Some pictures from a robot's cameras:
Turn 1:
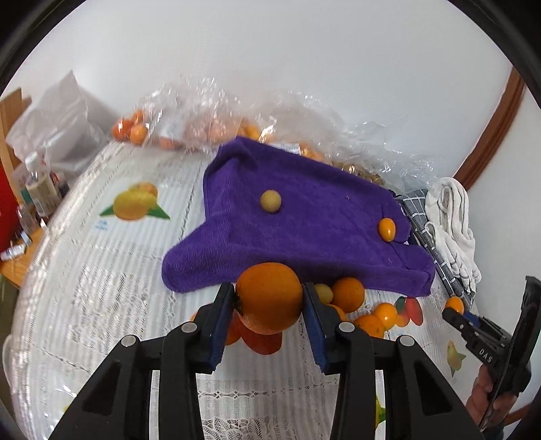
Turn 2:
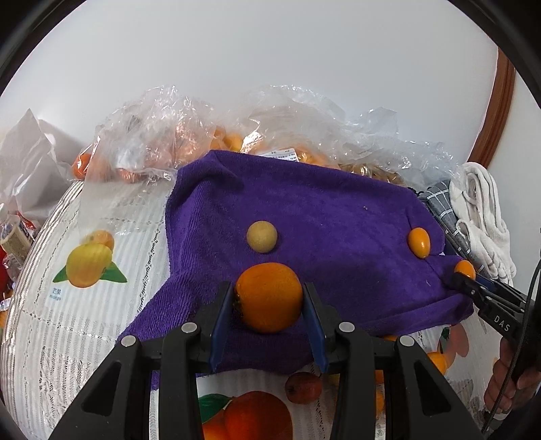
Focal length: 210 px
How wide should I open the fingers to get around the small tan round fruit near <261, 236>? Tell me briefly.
Something like 2.6 cm.

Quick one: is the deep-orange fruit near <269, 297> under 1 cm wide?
No.

